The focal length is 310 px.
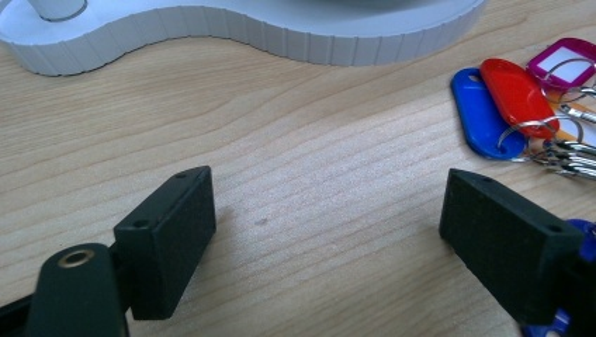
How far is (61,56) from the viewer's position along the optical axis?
5.03 inches

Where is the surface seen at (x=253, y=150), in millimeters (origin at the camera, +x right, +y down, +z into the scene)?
(-17, -7, 117)

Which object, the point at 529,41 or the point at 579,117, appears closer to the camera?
the point at 579,117

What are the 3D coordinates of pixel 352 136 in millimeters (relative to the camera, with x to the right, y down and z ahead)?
(21, -13, 120)

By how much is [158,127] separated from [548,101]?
6.29 inches

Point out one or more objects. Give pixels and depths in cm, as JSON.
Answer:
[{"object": "blue tag", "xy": [482, 111], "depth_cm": 12.2}, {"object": "red tag", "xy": [516, 96], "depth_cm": 11.9}, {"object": "purple tag", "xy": [561, 62], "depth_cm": 13.2}]

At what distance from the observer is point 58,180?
111mm

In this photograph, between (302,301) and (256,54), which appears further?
(256,54)

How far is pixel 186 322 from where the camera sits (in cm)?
8.9

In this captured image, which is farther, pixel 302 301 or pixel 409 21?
pixel 409 21

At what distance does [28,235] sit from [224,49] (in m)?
0.10

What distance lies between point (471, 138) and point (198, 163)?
0.342ft

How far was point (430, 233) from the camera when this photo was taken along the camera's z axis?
0.10 meters

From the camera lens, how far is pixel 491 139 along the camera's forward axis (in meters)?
0.12

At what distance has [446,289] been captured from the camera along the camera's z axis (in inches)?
3.69

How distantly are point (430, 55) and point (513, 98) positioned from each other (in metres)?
0.04

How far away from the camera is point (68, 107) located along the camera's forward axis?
0.415 feet

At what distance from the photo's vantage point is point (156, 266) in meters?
0.06
